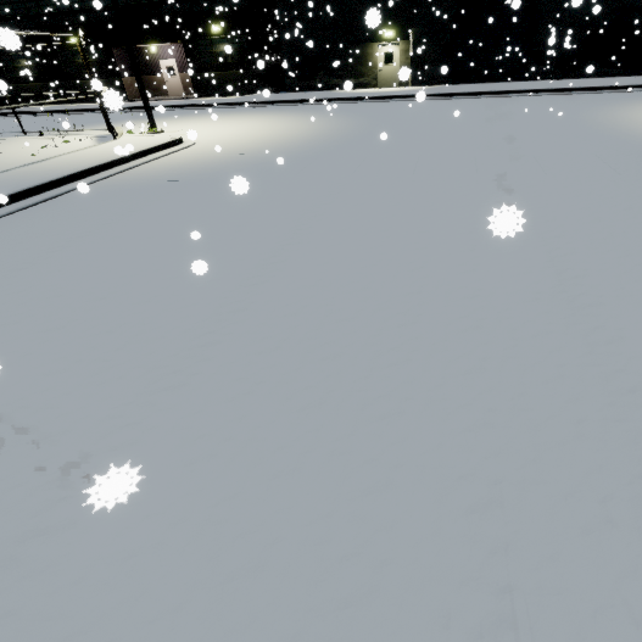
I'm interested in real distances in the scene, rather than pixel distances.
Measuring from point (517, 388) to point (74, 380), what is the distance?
3.92 meters

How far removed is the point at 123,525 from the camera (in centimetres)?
248

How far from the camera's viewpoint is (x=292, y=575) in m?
2.10

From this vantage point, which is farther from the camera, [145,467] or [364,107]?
[364,107]

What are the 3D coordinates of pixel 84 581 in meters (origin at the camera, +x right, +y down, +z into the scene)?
(-1.31, 1.46, 2.22)

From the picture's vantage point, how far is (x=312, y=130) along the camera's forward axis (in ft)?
49.7

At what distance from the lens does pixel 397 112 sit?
58.7ft

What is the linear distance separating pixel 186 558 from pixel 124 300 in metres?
3.58

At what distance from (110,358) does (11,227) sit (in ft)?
19.1

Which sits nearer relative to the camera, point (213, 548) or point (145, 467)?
point (213, 548)

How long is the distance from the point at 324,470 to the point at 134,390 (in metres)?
1.95

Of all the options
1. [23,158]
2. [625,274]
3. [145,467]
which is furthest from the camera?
[23,158]

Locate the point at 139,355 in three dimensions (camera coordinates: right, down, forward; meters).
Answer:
(-1.78, 0.35, 3.99)

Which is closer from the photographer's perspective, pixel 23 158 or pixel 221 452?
pixel 221 452

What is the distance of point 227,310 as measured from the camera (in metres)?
4.56

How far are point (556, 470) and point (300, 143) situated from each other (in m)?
12.9

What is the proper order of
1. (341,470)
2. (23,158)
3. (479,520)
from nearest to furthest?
(479,520), (341,470), (23,158)

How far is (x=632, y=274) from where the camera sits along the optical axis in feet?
14.3

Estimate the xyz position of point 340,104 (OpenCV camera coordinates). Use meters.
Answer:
(1.19, -12.23, 22.53)

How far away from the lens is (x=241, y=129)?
656 inches

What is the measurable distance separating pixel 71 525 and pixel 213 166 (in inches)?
406

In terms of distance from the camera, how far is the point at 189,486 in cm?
266

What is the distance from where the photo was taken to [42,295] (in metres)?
5.30
